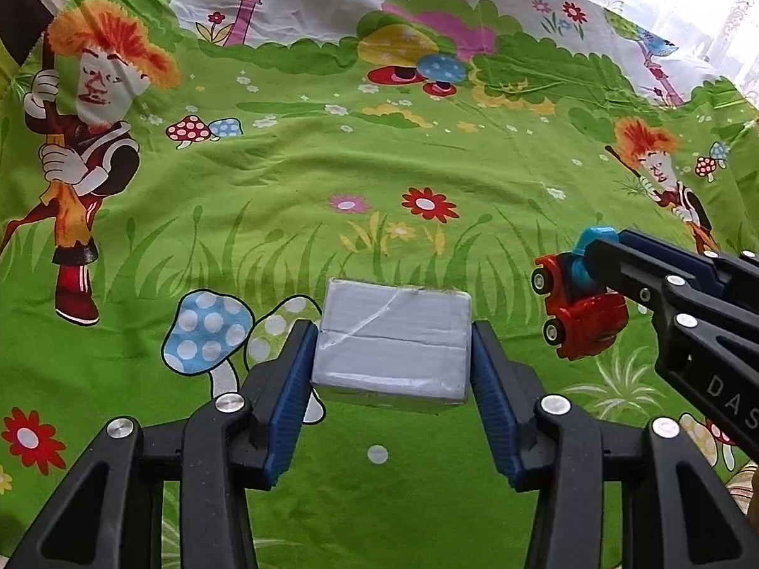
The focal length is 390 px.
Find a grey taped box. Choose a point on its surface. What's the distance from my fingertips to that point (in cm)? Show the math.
Where the fingertips would meet: at (389, 329), depth ≈ 13.1 cm
Grey taped box: at (394, 344), depth ≈ 10.5 cm
Forward = object depth − fingertip depth = 10.5 − 13.1 = -2.6 cm
Right of the fingertips ≈ 0.1 cm
Down from the fingertips ≈ -0.2 cm
Straight-line distance = √(forward² + right² + down²) = √((-2.6)² + 0.1² + (-0.2)²) = 2.6 cm
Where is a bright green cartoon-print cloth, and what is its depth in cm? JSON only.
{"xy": [334, 170], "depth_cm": 27.9}
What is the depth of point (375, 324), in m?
0.108
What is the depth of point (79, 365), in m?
0.137
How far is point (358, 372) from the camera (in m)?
0.101
